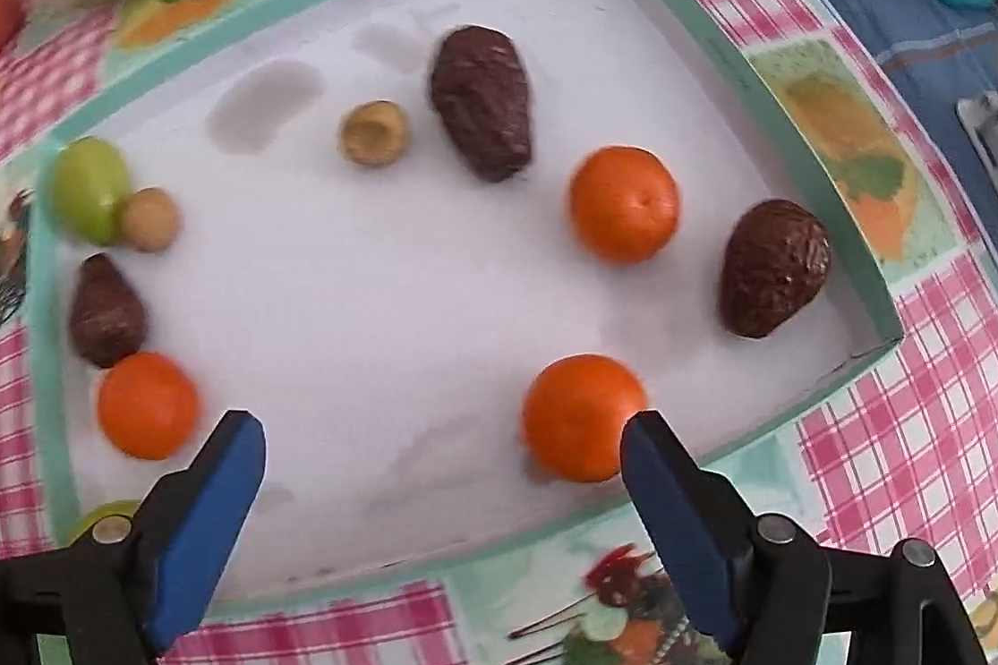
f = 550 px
For someone standing behind the camera and facing the same way, is the small tan fruit near <374, 136> to their left or right of the dark wrinkled fruit near <777, 253>?
Answer:
Left
If the dark wrinkled fruit near <777, 253> swapped spots with whatever lies at the centre of the frame, would the dark wrinkled fruit near <777, 253> head left or right?
Answer:
Left
If the photo were flipped upside down, which of the small tan fruit near <374, 136> or the dark wrinkled fruit near <777, 253> would end up nearer the bottom edge?
Answer:
The small tan fruit
From the camera's view, which side of the green fruit near <90, 185> should you push, right or left, to slide it toward the small tan fruit near <374, 136>?
Answer:
Left
